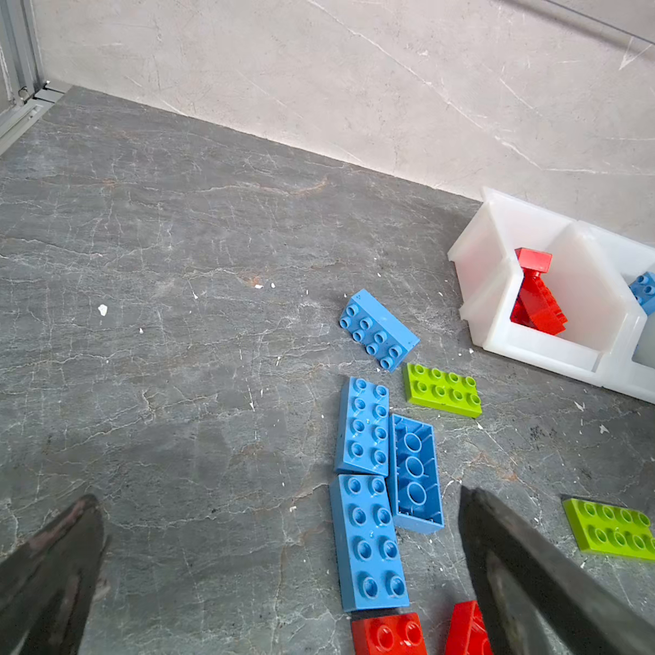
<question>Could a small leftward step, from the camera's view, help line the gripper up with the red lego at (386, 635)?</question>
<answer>No</answer>
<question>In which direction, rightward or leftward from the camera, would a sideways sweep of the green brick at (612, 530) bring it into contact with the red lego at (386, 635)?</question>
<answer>Leftward</answer>
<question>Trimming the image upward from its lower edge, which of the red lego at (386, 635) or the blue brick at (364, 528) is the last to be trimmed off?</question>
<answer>The blue brick</answer>
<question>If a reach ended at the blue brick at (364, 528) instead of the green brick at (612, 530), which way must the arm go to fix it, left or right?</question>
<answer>Right</answer>
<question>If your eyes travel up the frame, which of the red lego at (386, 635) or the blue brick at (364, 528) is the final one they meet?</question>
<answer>The blue brick</answer>
